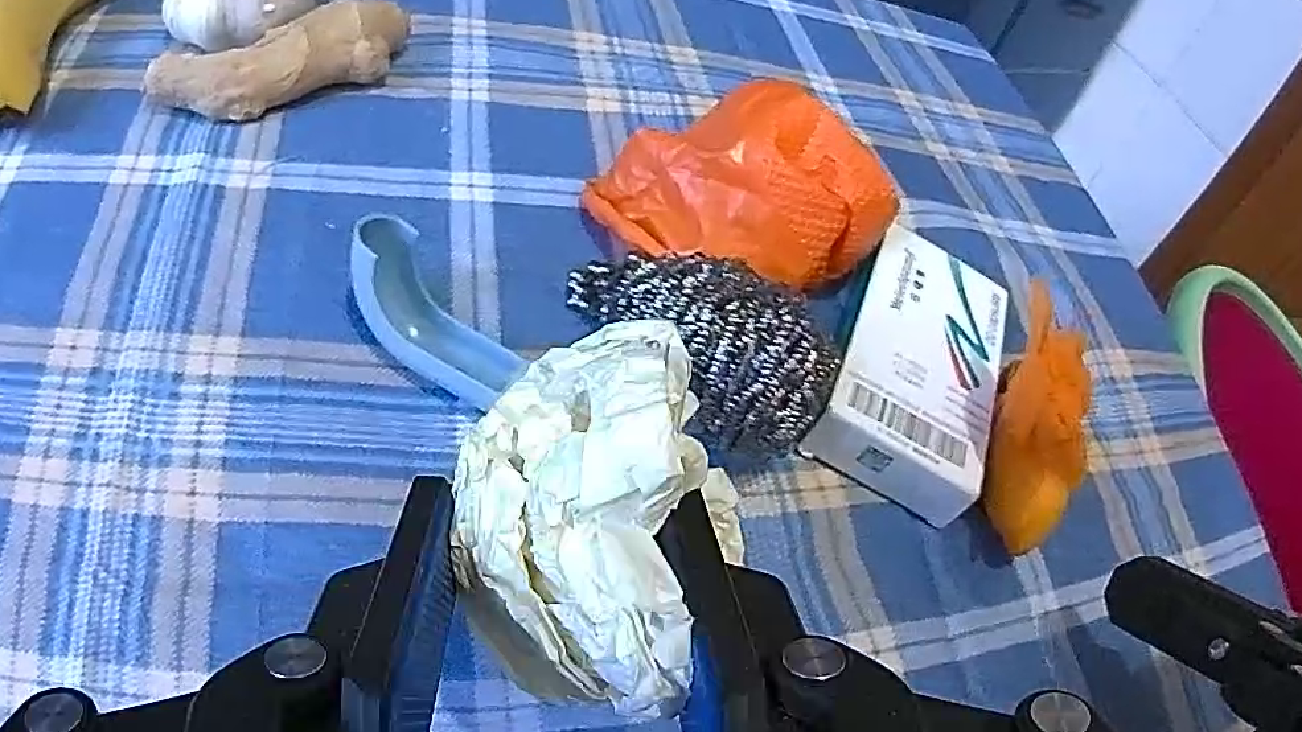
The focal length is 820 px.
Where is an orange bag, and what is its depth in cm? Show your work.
Location: (768, 184)
Edge pixels: (678, 133), (834, 276)
Span in pixels = sqrt((834 - 678)**2 + (276 - 133)**2) = 212 px
Actual span ~ 6.1 cm
Distance from the camera = focal length * actual span / span in pixels = 820 * 6.1 / 212 = 23.6 cm
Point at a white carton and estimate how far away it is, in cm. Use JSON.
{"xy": [908, 416], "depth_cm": 19.9}
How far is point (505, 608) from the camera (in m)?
0.105
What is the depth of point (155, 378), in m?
0.180
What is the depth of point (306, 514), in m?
0.168
